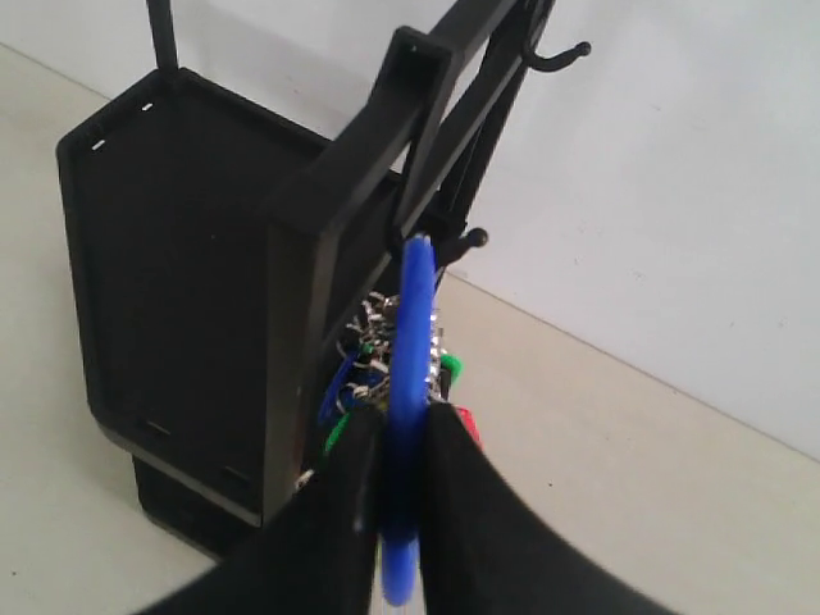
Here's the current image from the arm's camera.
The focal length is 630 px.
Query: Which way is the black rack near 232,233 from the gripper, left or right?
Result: left
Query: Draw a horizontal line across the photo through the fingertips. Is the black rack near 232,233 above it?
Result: yes
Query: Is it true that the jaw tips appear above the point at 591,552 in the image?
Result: yes
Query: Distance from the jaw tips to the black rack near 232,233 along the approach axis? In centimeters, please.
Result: 26.0
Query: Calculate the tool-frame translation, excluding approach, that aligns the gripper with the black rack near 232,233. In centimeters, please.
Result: left 10.0 / down 3.3
